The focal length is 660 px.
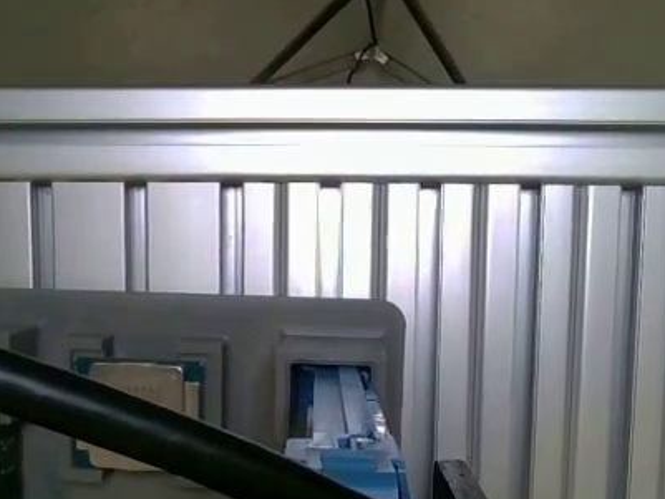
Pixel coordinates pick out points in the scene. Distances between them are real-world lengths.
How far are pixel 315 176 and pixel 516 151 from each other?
0.266 ft

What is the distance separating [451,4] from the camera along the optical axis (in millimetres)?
1155

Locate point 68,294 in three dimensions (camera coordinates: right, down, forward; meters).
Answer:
(-0.107, 0.018, 0.259)

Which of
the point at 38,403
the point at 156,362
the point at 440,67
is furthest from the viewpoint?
the point at 440,67

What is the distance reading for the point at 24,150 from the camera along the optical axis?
269 millimetres

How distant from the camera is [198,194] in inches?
10.54

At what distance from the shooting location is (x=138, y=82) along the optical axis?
1124 mm

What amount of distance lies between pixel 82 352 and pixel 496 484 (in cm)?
17.6

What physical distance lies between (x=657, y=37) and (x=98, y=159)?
114.1 cm

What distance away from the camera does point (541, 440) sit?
0.27 meters

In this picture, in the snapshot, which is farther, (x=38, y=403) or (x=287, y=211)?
(x=287, y=211)

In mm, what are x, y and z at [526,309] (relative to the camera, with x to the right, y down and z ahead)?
(79, 25, 268)

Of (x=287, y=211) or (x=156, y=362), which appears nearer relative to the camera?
(x=156, y=362)

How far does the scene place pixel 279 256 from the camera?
0.27 m

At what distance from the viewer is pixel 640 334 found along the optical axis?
0.27m

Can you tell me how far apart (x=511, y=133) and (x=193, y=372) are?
0.16 m

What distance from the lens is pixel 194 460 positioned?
0.241ft

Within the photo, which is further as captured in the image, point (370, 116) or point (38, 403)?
point (370, 116)

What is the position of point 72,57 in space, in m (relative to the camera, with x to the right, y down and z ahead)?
(-0.445, -0.327, 1.128)

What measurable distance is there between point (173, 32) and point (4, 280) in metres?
0.95

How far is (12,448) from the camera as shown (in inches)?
9.74

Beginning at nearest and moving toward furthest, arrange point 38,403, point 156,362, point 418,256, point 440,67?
point 38,403 → point 156,362 → point 418,256 → point 440,67

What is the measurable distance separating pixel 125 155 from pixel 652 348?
9.05 inches
